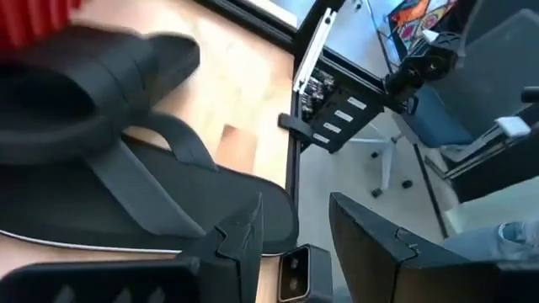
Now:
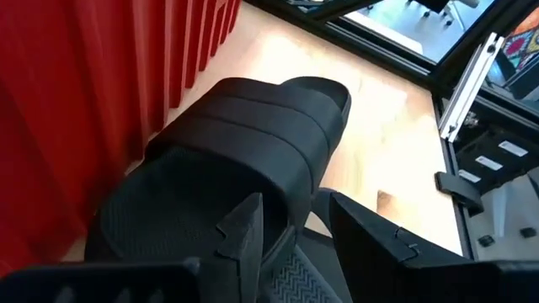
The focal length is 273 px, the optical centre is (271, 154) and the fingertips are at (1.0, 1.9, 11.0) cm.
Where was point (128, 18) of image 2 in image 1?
out of view
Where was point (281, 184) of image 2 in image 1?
[87, 88]
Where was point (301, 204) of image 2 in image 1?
[112, 105]
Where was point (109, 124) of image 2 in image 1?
out of view
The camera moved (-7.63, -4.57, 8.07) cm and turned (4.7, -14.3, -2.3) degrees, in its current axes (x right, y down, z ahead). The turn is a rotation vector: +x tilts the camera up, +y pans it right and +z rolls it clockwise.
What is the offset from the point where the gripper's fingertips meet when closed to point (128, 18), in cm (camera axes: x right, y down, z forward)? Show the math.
In image 1: out of view, so can't triangulate
Estimated depth ≈ 12.5 cm
Right of the camera = (x - centre x) · depth / focal length = (128 - 271) · 12.5 / 273 = -6.5 cm
Down from the camera = (y - centre y) · depth / focal length = (18 - 154) · 12.5 / 273 = -6.2 cm
From the fingertips = (right, down, depth) - fingertips = (-6.5, -6.2, 12.5) - (1.0, 1.9, 11.0) = (-7.5, -8.1, 1.5) cm
Between the fingers? no
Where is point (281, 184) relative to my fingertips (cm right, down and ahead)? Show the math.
In image 1: (87, 88)
Lens distortion: small
Corrected for the turn = (87, 88) rotated by (-4.7, 14.3, 2.3) degrees = (177, 113)
Disparity in x = 177 - 281 = -104 px
Pixels from centre = 177 - 271 = -94 px
Depth = (focal length · move right - pixels from centre · move ahead) / disparity = (273 · (-7.63) - (-94) · 8.07) / (-104) = (-2082.99 - (-758.58)) / (-104) = -1324.41 / (-104) = 12.7 cm
Right of the camera = (x - centre x) · depth / focal length = (281 - 271) · 12.7 / 273 = 0.5 cm
Down from the camera = (y - centre y) · depth / focal length = (184 - 154) · 12.7 / 273 = 1.4 cm
From the fingertips = (right, down, depth) - fingertips = (0.5, 1.4, 12.7) - (1.0, 1.9, 11.0) = (-0.5, -0.5, 1.7) cm
Between the fingers? no
